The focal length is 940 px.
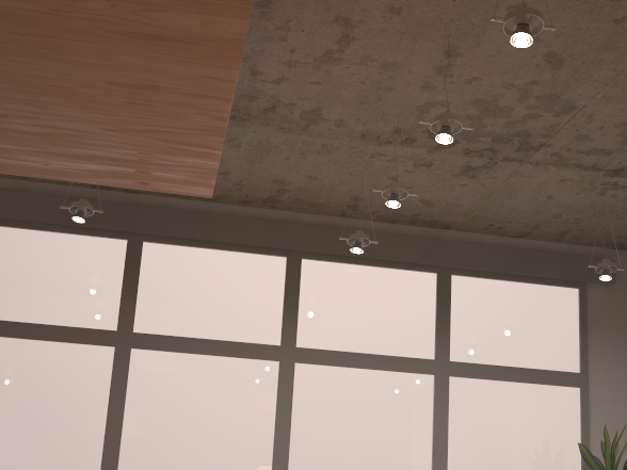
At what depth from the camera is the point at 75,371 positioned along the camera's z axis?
18.7 ft

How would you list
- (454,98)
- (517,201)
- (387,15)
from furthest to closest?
1. (517,201)
2. (454,98)
3. (387,15)

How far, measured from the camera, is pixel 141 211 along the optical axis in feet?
19.7

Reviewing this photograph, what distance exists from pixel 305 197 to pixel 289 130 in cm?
101

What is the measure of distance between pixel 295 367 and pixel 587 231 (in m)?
2.15

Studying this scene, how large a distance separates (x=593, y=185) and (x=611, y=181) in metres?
0.12

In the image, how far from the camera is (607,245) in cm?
651

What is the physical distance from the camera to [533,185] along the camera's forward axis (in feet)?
18.2

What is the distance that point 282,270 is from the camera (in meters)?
6.11

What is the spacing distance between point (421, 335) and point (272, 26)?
2.77 m

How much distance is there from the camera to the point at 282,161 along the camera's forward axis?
5.42 metres

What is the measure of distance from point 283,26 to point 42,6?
1656mm

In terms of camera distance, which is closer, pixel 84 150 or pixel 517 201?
pixel 84 150

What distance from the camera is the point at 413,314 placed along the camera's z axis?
6.17 m

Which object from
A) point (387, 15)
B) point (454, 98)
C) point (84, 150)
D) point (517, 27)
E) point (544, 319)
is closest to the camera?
point (517, 27)

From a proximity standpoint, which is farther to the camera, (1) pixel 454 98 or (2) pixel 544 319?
(2) pixel 544 319

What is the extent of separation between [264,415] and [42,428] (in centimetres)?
133

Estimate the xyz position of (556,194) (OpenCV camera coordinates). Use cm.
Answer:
(146, -24, 565)

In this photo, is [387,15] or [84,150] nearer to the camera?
[84,150]

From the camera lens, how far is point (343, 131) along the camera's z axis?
4976 mm

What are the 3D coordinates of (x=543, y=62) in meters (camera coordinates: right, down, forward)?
(1.01, -0.76, 4.15)

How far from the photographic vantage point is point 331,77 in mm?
4408

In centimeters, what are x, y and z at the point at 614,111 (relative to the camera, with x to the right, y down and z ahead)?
(146, -60, 455)
